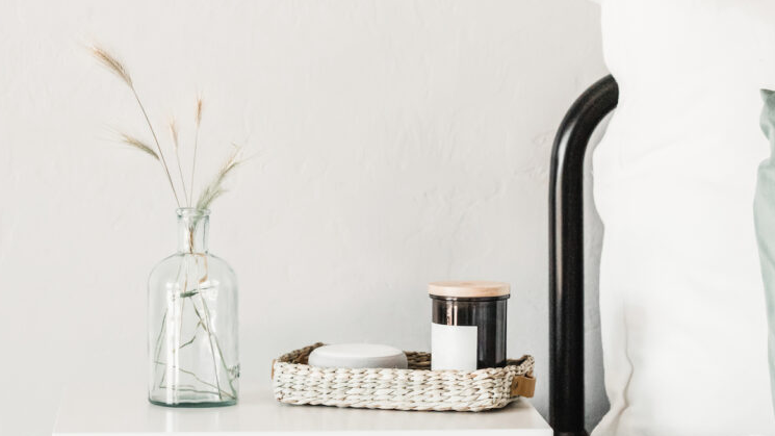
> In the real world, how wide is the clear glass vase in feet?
0.3 ft
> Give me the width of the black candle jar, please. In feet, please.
0.2 ft
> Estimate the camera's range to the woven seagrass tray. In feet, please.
5.0 ft
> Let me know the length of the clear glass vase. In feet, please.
0.6 ft
